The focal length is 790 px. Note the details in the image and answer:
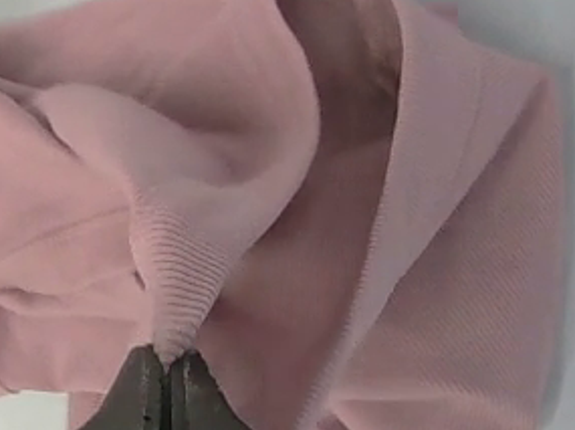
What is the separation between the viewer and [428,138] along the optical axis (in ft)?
0.792

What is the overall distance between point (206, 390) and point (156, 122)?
0.585ft

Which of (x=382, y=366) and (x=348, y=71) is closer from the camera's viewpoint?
(x=382, y=366)

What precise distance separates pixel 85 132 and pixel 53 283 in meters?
0.069

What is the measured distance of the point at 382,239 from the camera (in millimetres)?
235

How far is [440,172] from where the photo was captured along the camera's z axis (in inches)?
9.73

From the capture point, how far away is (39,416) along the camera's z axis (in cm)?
35.6

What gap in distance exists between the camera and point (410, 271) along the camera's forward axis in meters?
0.261

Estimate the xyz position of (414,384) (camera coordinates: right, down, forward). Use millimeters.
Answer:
(40, 54, 256)

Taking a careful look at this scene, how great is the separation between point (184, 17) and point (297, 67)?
2.56 inches

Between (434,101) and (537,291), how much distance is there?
0.227 ft

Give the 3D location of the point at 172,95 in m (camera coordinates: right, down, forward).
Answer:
(-0.045, -0.046, 0.305)

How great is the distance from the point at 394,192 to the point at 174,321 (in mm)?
111

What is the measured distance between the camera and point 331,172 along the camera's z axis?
0.273 metres

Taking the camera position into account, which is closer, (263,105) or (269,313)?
(269,313)

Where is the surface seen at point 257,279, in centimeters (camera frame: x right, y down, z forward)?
(-1.0, 2.1, 25.4)

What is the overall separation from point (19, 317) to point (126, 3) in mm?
142

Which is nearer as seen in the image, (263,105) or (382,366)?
(382,366)

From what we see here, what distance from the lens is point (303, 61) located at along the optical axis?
27.1 centimetres

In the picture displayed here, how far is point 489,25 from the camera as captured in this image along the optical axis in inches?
10.73

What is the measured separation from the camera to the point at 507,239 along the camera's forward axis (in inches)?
10.21
